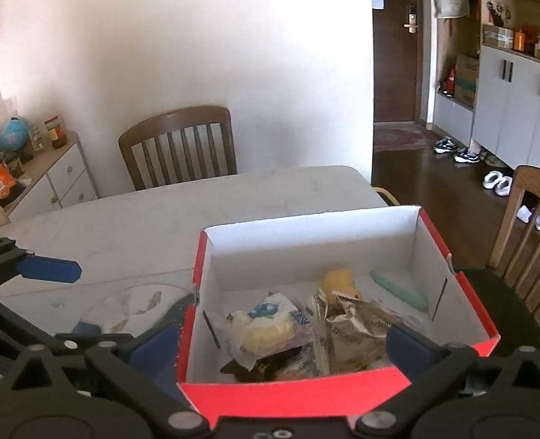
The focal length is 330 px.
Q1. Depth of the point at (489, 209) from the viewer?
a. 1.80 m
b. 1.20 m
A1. a

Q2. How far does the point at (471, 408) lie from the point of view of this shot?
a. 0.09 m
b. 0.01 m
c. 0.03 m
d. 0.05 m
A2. d

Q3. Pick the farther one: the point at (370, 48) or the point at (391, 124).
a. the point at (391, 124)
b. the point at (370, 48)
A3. a

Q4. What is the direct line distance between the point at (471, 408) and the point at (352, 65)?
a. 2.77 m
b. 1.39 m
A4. b

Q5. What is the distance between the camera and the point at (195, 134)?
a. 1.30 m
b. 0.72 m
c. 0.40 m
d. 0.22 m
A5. a

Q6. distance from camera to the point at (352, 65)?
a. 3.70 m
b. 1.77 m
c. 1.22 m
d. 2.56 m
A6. c

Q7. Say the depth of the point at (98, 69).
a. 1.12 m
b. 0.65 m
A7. a

